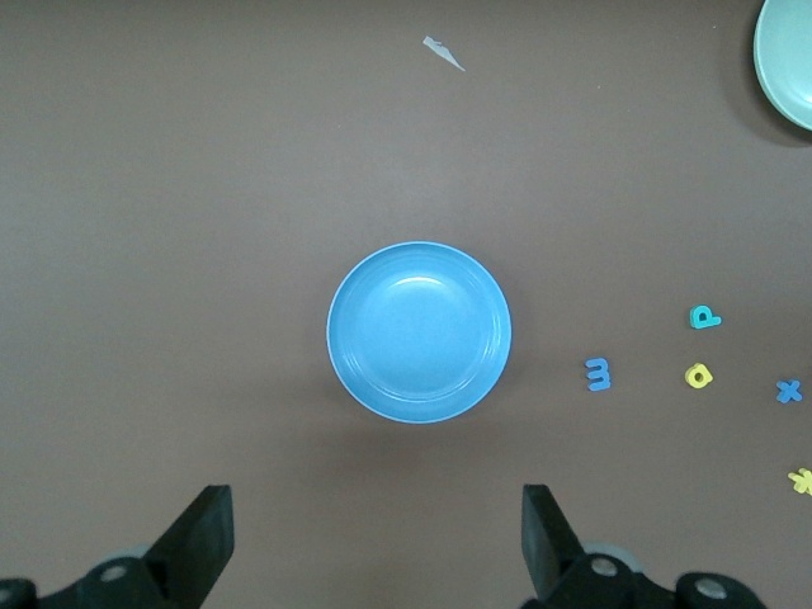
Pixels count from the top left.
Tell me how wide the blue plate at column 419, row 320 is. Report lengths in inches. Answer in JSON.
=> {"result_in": 7.8}
